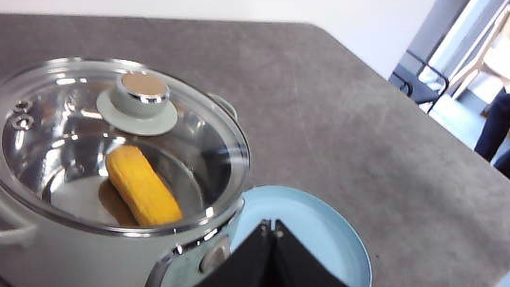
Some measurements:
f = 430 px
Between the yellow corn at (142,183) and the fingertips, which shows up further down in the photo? the fingertips
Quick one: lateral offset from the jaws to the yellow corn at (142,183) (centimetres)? left: 13
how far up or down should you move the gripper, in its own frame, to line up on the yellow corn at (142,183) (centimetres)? down: 11
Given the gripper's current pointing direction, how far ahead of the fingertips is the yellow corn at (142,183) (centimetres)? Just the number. 28
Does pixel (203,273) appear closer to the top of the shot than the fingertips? no
